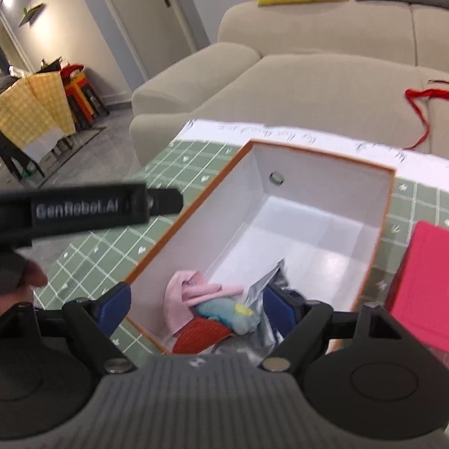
Input: What's the overall length of the cloths at (213, 311)?
A) 8.9 inches B) 2.5 inches C) 1.3 inches D) 4.7 inches
Output: B)
Input: What's the depth to the cloths at (213, 311)?
A) 22.2 inches B) 11.2 inches C) 43.8 inches
Output: B)
